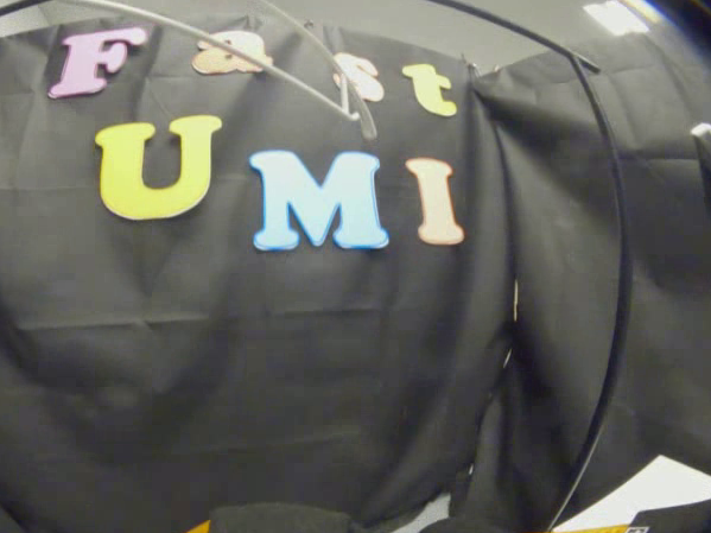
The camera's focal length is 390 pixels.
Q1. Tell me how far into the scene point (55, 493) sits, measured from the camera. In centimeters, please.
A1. 53.1 cm

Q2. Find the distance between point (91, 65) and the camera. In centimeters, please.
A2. 79.2 cm

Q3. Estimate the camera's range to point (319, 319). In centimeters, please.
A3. 87.2 cm

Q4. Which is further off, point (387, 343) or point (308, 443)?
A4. point (387, 343)

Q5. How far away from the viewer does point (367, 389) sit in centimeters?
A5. 91.3 cm

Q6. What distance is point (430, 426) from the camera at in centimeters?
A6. 103.1 cm

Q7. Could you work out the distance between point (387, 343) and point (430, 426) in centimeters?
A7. 35.1 cm

